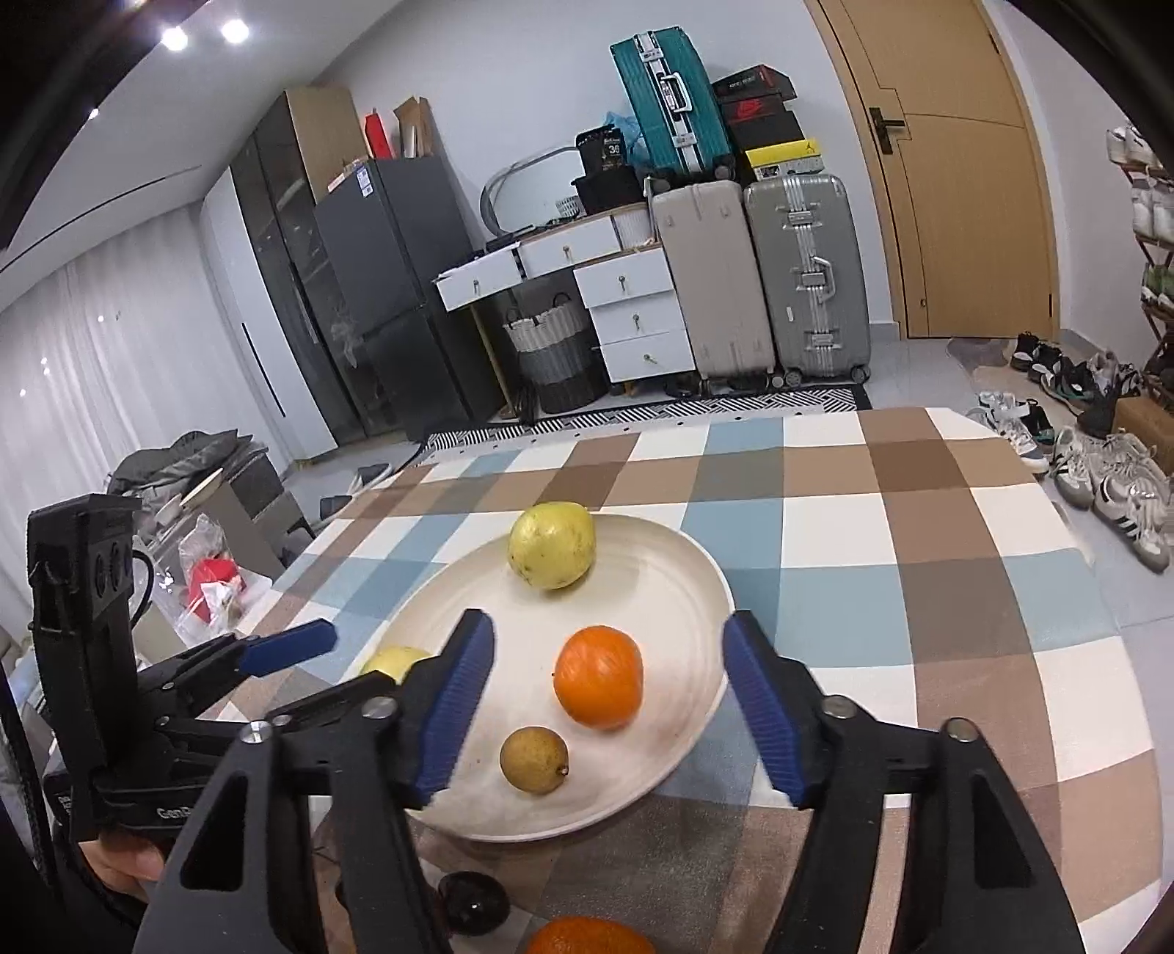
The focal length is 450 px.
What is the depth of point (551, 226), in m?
1.637
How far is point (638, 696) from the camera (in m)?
0.182
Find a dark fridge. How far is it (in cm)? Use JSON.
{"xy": [382, 293], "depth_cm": 189.1}
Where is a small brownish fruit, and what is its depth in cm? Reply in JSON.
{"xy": [535, 759], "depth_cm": 16.2}
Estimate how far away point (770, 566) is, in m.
0.253
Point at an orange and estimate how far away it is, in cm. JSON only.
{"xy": [599, 676], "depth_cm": 17.6}
